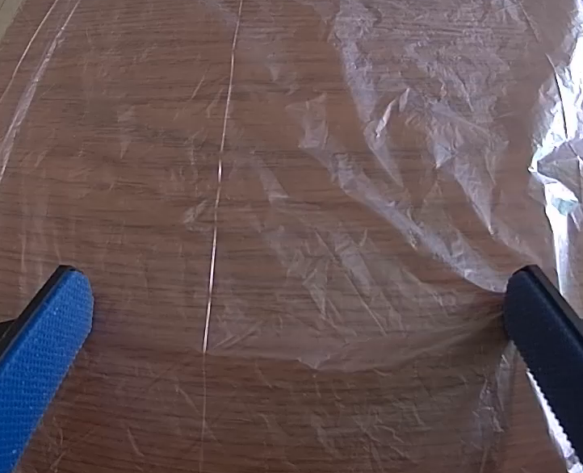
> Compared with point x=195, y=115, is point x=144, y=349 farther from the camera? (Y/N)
N
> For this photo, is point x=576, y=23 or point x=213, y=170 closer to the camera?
point x=213, y=170
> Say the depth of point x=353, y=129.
5 inches
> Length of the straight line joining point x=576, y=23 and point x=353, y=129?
4 inches
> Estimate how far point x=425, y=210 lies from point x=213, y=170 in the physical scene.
2 inches
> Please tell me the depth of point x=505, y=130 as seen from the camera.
5 inches
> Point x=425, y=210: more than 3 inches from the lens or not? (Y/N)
Y
